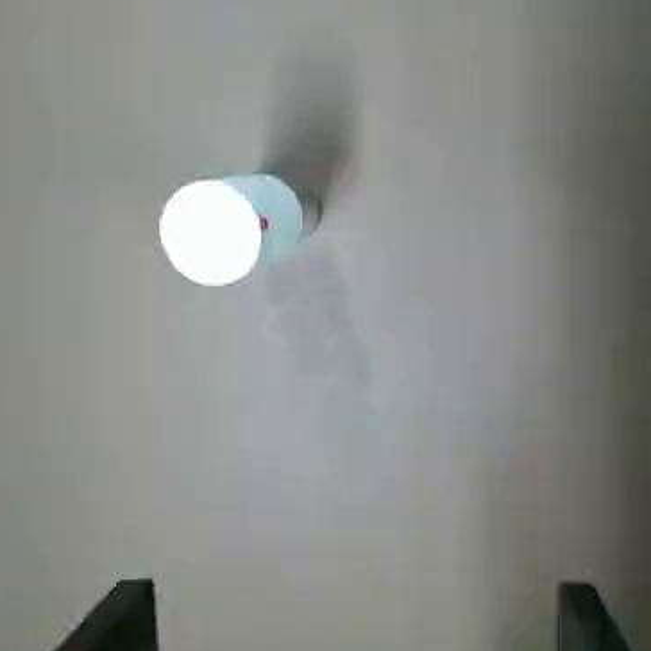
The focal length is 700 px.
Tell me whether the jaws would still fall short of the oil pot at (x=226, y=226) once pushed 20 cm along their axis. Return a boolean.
True
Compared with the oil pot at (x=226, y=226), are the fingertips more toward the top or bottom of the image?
The fingertips are nearer the bottom of the image than the oil pot at (x=226, y=226).
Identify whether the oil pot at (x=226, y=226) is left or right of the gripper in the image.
With respect to the fingers, the oil pot at (x=226, y=226) is located on the left.
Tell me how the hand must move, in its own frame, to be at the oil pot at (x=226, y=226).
The TCP reaches the oil pot at (x=226, y=226) after a tool-frame translation of 9.6 cm left, 10.0 cm up and 25.8 cm forward.
